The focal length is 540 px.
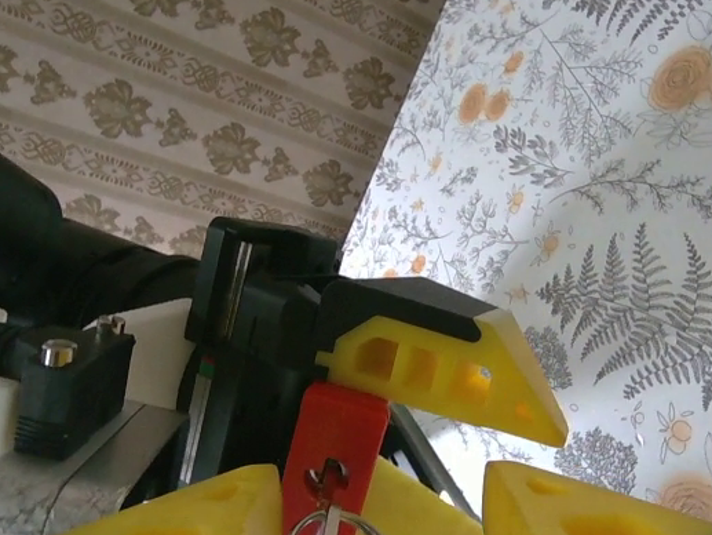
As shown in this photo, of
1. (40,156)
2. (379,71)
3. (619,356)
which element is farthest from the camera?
(379,71)

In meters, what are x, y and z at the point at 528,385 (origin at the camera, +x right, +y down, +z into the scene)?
(0.042, 0.029, 0.128)

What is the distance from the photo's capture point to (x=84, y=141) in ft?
2.072

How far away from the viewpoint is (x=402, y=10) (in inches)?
26.91

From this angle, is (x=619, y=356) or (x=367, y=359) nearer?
(x=367, y=359)

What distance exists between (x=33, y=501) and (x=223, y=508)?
30 millimetres

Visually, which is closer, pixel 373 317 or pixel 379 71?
pixel 373 317

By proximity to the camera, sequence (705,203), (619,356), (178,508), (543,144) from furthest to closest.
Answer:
(543,144), (619,356), (705,203), (178,508)

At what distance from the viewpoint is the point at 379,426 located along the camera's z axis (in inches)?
4.87

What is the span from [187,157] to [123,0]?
0.179 metres

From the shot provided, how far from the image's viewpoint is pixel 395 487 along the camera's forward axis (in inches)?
6.39

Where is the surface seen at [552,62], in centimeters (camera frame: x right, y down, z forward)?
(15.9, -16.5, 43.1)

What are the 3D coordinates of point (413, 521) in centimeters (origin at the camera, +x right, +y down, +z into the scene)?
(1.6, 7.1, 14.7)

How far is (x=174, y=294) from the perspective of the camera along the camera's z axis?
173mm

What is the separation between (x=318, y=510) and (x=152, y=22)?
2.035 feet

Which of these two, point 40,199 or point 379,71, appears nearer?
point 40,199

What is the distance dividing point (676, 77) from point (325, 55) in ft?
1.470

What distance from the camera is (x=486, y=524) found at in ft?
0.289

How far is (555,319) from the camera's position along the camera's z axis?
364 mm

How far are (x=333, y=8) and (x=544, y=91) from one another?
33.7 cm

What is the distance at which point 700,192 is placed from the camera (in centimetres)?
29.5

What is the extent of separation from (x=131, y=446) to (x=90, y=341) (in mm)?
20

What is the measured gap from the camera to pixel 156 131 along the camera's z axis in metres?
0.652
